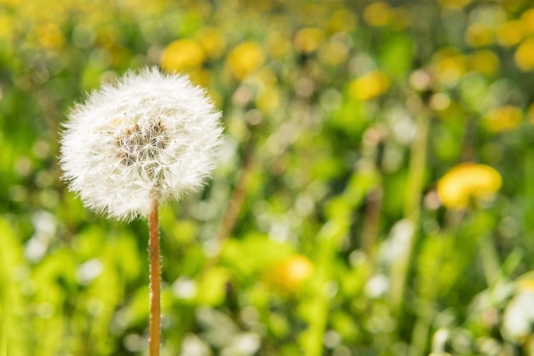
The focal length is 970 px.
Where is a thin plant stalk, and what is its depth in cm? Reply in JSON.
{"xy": [411, 207], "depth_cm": 53.6}
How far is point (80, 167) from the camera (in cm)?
33.4
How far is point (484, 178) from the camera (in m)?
0.507
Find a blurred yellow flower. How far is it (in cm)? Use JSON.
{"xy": [468, 184], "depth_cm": 50.9}
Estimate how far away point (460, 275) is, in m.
0.523
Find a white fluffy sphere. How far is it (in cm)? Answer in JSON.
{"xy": [140, 142], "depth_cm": 32.9}
